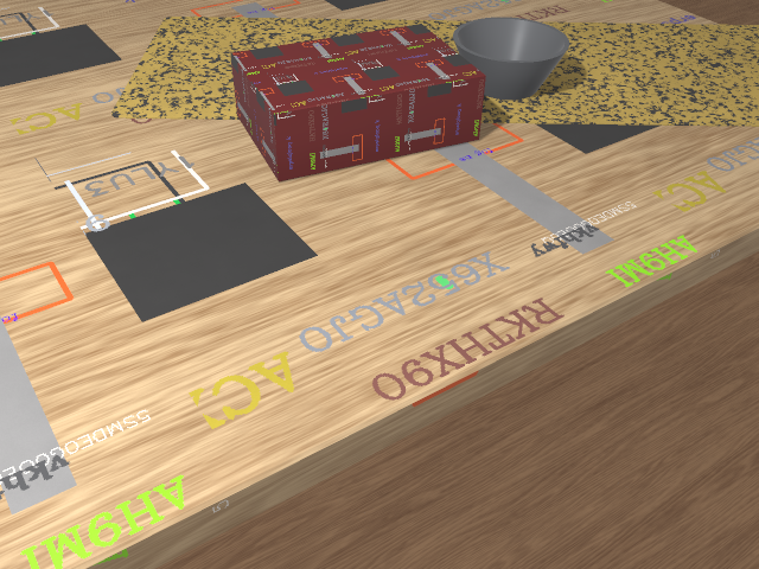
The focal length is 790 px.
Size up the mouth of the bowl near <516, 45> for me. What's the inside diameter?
9.2 cm
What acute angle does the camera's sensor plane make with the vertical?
39 degrees
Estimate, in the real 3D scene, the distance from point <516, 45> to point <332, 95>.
23.9 cm
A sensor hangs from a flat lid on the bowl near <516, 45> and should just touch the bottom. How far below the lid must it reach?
4.2 cm
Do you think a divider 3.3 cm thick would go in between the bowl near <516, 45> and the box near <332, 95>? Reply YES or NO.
NO
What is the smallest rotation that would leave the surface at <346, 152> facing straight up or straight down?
90 degrees
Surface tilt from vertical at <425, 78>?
89 degrees
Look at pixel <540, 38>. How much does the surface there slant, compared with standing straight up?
25 degrees
